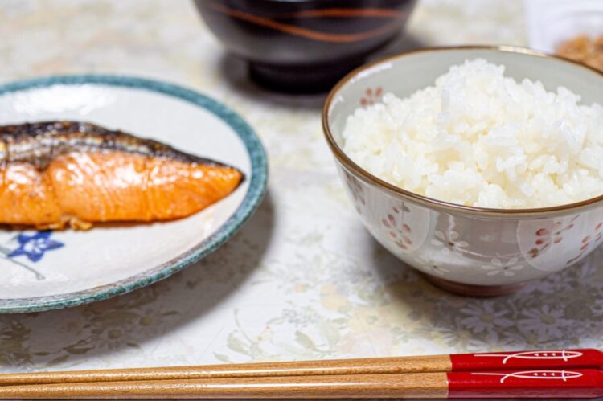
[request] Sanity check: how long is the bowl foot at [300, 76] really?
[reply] 5.9 cm
